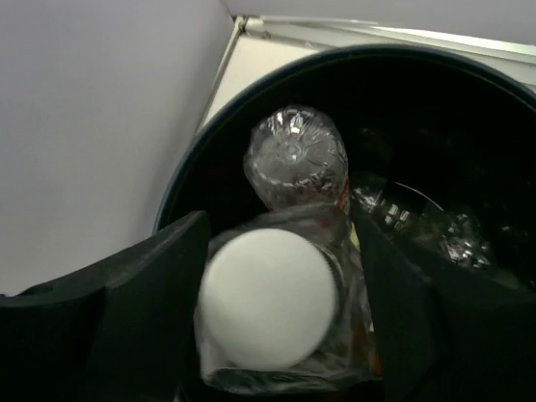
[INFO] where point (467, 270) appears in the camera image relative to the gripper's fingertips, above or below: below
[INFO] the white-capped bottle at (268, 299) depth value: 13 centimeters
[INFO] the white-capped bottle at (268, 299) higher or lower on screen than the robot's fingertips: lower
